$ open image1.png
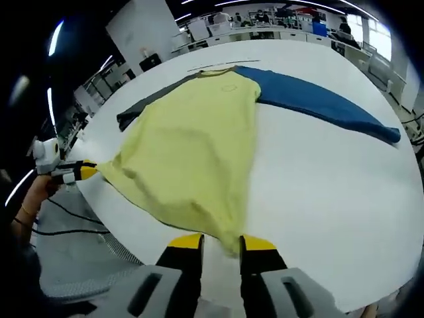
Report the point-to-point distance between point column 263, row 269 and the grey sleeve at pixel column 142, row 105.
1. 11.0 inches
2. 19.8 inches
2

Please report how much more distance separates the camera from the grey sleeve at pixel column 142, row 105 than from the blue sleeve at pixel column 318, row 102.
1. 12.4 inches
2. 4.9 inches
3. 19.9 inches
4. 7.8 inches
4

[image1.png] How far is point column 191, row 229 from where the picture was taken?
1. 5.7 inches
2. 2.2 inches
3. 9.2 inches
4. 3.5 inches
1

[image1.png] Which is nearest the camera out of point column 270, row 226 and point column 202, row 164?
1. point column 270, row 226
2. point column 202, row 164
1

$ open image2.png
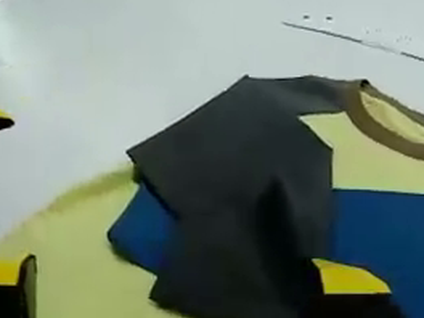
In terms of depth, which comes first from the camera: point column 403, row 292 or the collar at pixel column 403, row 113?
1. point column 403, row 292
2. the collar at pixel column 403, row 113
1

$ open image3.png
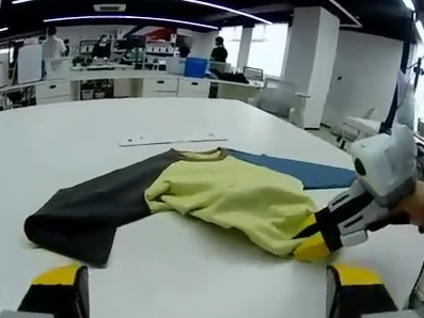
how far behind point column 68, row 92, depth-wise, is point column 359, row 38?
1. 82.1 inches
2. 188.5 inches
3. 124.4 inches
1

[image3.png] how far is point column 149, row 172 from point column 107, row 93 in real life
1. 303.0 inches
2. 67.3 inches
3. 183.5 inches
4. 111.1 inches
3

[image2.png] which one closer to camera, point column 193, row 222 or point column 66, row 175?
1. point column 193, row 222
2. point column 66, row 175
1

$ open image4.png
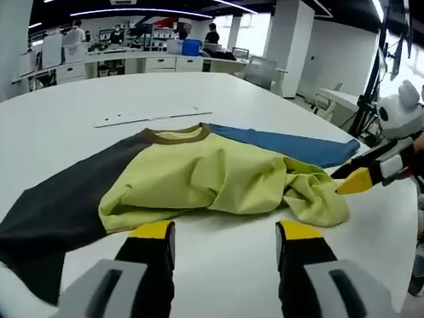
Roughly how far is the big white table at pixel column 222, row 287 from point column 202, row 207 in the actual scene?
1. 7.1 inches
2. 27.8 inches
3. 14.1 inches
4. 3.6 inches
4

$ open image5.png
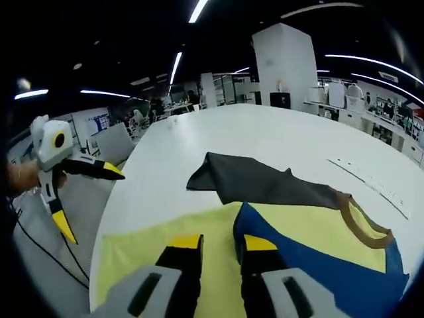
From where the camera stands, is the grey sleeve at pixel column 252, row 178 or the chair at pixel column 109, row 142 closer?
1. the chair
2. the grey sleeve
2

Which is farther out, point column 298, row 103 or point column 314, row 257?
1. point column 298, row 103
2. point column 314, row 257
1

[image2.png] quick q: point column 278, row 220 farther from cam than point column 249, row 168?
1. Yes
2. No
2

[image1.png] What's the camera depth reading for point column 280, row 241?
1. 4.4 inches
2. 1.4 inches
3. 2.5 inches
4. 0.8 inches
1

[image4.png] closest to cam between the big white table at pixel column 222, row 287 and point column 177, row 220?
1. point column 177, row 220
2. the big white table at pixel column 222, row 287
2

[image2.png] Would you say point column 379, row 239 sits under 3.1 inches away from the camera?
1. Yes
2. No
2

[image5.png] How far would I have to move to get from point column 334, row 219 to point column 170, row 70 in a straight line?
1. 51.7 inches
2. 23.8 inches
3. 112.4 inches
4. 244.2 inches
4

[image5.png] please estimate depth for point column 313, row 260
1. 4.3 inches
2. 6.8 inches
1

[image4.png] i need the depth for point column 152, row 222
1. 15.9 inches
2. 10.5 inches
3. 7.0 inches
3

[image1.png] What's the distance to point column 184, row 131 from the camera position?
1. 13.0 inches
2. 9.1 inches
2

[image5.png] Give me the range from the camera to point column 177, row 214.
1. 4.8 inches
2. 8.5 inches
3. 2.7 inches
2

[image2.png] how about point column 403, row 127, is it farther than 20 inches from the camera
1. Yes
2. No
2

